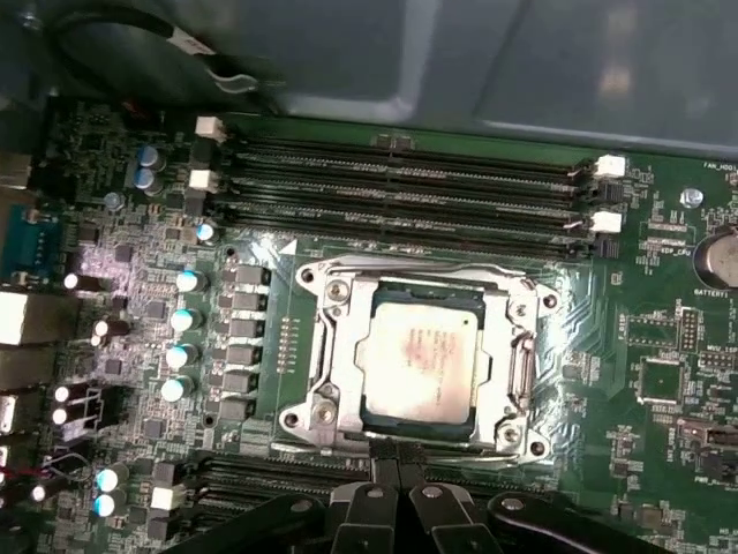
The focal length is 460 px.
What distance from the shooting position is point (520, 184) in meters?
0.18

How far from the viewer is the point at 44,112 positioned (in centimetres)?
18.3

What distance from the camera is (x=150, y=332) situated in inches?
7.01

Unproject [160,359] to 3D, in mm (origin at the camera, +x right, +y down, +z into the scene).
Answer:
(-81, 30, 177)

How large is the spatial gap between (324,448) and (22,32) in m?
0.16

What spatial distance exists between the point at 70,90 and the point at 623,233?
22.4 centimetres

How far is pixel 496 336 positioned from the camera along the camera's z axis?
0.17 metres

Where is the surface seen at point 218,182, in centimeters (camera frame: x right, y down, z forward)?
(-5.6, -3.7, 16.8)

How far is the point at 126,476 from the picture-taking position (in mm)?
172

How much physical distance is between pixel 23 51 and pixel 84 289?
0.266 feet

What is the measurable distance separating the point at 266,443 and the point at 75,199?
12.4 cm

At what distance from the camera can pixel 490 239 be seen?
0.17 meters

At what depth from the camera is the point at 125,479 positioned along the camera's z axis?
17.3 centimetres

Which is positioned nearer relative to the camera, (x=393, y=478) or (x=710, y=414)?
(x=393, y=478)

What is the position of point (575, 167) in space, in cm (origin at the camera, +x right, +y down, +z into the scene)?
(7.9, -4.4, 17.3)

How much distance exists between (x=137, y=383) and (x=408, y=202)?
127 mm

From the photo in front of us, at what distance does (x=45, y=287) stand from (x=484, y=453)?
182 mm

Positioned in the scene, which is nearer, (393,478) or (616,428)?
(393,478)

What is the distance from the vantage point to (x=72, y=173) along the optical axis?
18.0 centimetres

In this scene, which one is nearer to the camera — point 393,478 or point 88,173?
point 393,478

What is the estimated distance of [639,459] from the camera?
0.17 m
